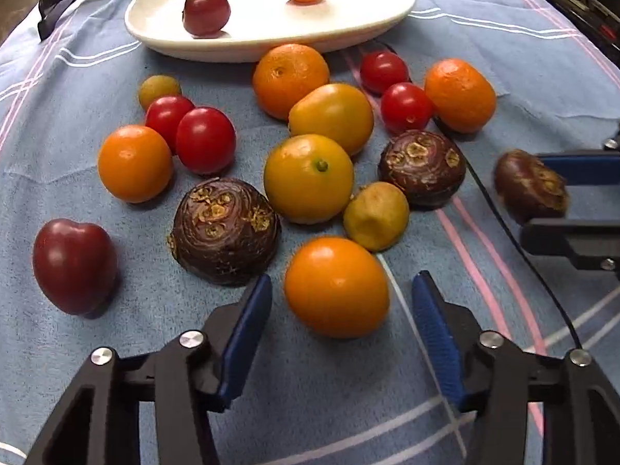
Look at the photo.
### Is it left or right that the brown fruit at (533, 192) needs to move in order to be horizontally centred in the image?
left

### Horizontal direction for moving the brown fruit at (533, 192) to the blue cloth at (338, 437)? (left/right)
left

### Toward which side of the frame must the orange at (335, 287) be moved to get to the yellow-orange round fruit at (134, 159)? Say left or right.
left

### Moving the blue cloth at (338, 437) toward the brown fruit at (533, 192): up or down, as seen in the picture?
up

